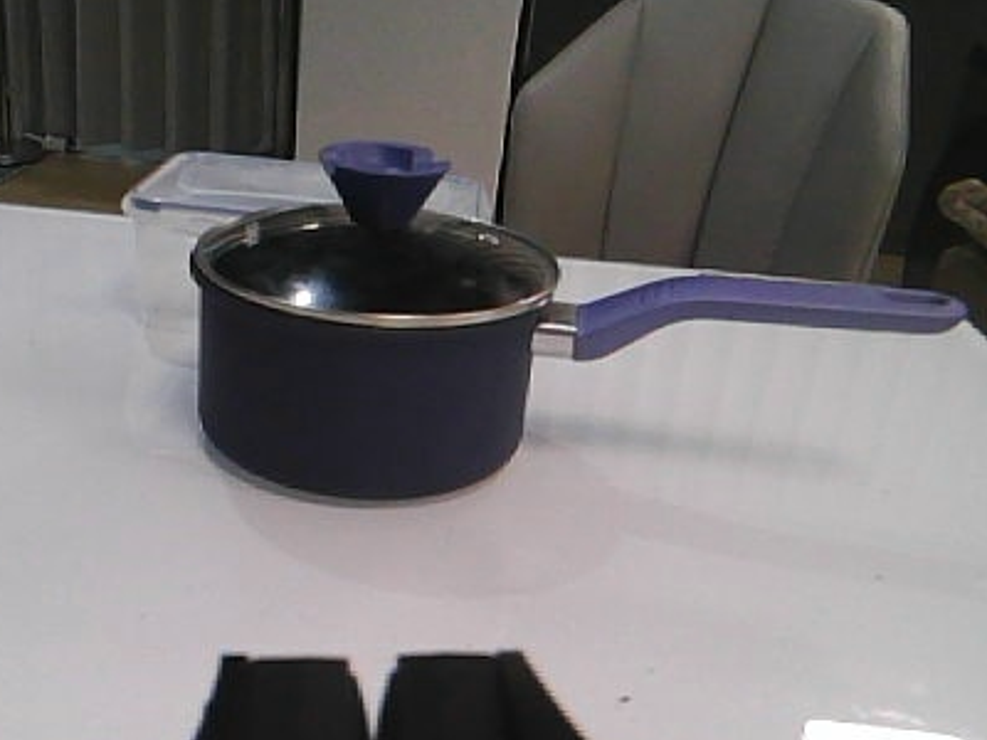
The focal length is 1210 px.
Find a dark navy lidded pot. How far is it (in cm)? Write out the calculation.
Location: (371, 361)
Endpoints: (201, 320), (961, 320)
Size in pixels = 961 - 201 = 760 px
Real size ≈ 33.3 cm
Distance = focal length · real size / size in pixels = 1210 · 33.3 / 760 = 53.0 cm
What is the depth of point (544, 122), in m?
1.56
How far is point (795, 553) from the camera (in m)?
0.54
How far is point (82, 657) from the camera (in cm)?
43.0
